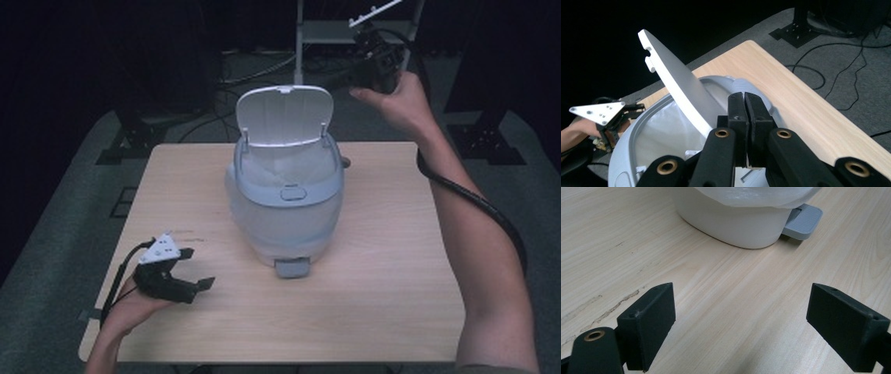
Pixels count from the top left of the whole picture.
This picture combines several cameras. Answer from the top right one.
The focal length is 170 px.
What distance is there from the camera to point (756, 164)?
7.9cm

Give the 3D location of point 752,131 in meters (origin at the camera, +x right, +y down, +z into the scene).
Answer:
(0.013, 0.017, 0.078)

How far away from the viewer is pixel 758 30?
1.680 metres

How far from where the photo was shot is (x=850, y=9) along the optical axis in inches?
49.08

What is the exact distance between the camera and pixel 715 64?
0.625 m

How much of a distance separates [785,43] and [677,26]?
36.44 inches

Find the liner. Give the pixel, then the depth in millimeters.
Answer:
(661,136), 270 millimeters

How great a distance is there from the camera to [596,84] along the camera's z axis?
1.138 meters

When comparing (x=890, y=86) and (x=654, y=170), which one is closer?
(x=654, y=170)

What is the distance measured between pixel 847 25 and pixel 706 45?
114.5cm

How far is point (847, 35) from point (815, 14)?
12.53 inches

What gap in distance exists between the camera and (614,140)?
397 millimetres

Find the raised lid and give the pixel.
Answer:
(673,82)

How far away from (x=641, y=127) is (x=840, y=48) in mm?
1564

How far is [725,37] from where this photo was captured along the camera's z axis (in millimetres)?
1502

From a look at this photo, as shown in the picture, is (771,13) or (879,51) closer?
(879,51)

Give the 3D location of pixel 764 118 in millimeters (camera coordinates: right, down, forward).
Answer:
(18, 11, 78)

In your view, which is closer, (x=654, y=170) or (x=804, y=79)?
(x=654, y=170)

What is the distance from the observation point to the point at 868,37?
52.08 inches
